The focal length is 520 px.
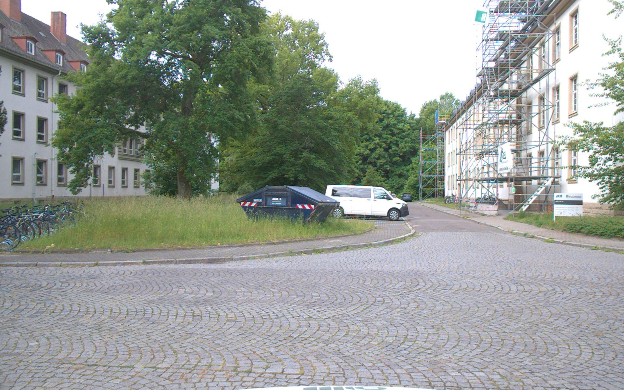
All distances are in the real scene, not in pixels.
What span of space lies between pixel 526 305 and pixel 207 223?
39.2 feet

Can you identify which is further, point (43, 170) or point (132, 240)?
point (43, 170)

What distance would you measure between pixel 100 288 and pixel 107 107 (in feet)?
93.6

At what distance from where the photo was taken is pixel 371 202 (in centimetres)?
3158

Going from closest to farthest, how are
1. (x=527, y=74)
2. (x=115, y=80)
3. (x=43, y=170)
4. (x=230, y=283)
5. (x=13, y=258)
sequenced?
1. (x=230, y=283)
2. (x=13, y=258)
3. (x=115, y=80)
4. (x=527, y=74)
5. (x=43, y=170)

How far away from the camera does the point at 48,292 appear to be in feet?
26.1

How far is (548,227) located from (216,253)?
1553 cm

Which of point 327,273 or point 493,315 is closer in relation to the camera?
point 493,315

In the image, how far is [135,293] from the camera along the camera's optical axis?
7.90 m

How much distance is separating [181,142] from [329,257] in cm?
2248

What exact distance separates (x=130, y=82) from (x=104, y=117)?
3.03 m

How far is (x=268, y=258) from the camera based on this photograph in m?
13.3

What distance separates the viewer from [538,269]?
10.6m

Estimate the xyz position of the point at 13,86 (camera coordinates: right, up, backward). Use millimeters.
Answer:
(-24378, 8089, -42127)

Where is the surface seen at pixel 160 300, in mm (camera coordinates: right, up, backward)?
(-2187, -1445, -7322)

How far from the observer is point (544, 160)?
34266 mm

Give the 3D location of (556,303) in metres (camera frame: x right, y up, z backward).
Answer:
(3.33, -1.47, -7.30)

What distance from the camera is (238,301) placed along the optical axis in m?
7.21

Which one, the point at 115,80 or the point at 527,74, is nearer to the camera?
the point at 115,80

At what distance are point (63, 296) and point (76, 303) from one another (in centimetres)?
71

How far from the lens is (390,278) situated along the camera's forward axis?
364 inches

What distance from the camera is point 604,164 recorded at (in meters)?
21.1

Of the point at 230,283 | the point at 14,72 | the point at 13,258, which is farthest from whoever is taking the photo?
the point at 14,72
